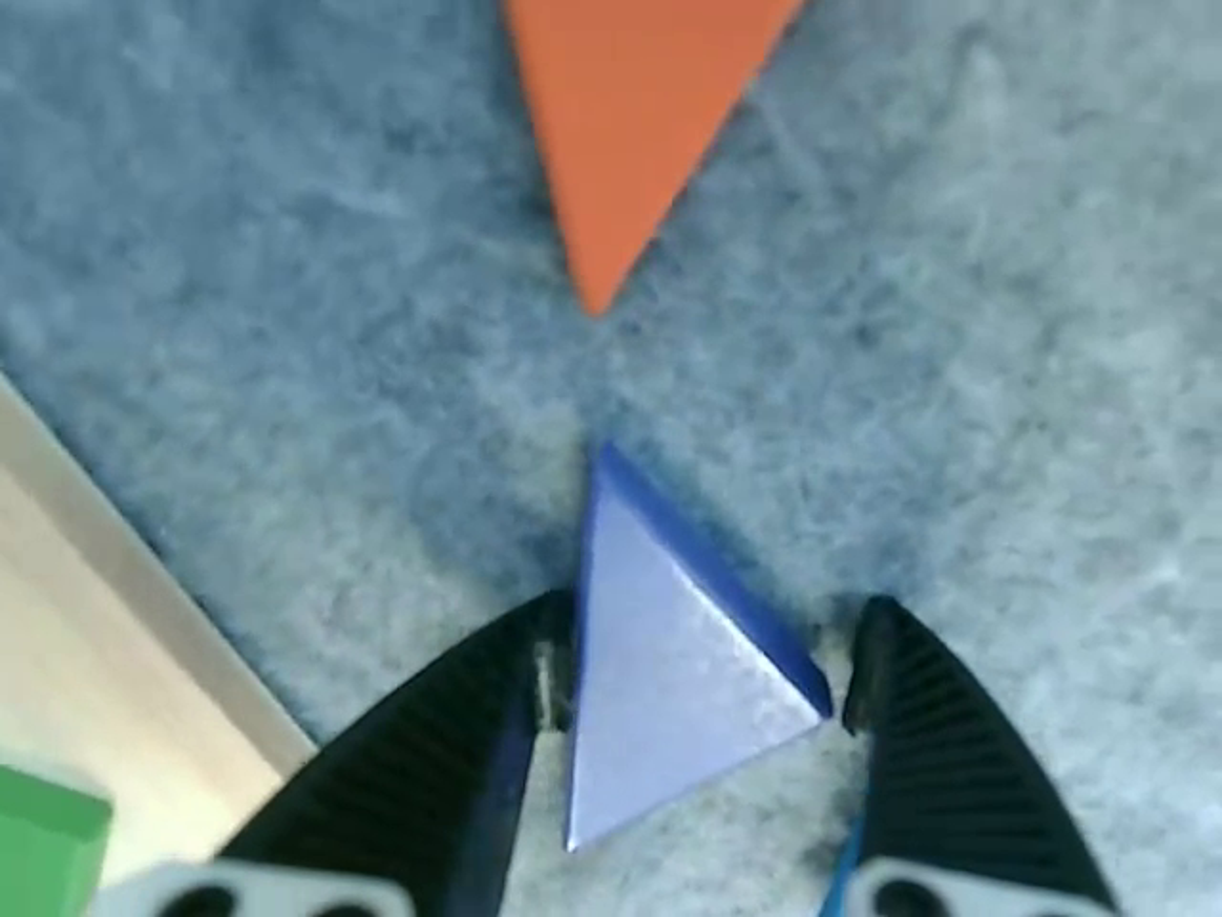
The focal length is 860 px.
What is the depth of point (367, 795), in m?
0.085
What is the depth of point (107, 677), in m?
0.126
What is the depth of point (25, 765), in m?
0.135
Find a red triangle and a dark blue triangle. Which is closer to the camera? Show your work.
Red triangle: pixel (634, 81), depth: about 8.0 cm
Dark blue triangle: pixel (697, 682), depth: about 11.1 cm
Comparison: 8.0 < 11.1
Answer: red triangle
